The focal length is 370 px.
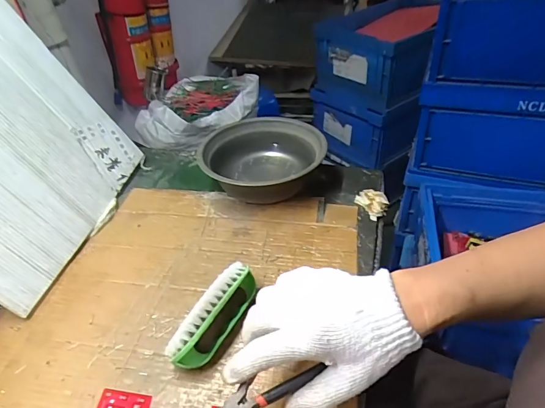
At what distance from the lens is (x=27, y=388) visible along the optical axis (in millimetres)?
364

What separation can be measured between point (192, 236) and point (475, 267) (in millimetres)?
343

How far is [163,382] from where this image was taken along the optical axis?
0.36 meters

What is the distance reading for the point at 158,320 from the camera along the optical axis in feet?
1.36

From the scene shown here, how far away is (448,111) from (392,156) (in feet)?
1.97

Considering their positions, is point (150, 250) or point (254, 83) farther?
point (254, 83)

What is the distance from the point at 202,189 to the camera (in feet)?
1.95

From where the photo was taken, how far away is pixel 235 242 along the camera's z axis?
50.1cm

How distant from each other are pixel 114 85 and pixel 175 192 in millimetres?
853

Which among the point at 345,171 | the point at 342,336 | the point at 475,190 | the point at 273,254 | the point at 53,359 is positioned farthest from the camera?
the point at 475,190

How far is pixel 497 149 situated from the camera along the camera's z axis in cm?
86.4

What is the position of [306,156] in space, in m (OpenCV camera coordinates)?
(0.056, -0.078, 0.611)

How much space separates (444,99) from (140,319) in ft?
2.56

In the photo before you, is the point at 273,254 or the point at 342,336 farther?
the point at 273,254

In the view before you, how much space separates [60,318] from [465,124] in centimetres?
87.8

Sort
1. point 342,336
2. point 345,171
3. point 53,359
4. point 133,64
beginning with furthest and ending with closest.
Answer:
1. point 133,64
2. point 345,171
3. point 53,359
4. point 342,336

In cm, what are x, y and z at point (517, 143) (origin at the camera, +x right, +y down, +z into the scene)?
(55.2, -13.7, 84.0)

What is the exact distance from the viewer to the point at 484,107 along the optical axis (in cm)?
82.9

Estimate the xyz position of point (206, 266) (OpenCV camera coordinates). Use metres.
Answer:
(-0.083, 0.079, 0.470)

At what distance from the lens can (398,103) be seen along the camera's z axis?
50.64 inches

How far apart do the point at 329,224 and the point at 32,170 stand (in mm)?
396

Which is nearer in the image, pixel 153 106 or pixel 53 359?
pixel 53 359

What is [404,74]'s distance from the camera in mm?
1189
